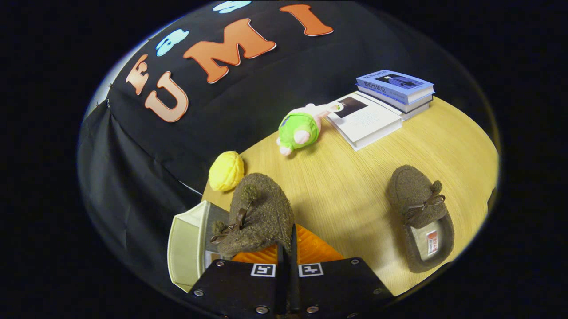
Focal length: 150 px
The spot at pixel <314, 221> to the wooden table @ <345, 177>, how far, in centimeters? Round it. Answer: Around 13 centimeters
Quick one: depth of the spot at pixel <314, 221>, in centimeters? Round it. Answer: Around 27 centimeters
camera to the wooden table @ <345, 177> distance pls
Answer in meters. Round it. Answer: Around 0.30 meters
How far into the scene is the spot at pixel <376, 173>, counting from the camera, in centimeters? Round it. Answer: Around 26 centimeters
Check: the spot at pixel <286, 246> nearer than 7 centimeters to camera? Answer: No
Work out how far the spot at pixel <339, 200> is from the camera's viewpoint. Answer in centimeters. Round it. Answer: Around 27 centimeters
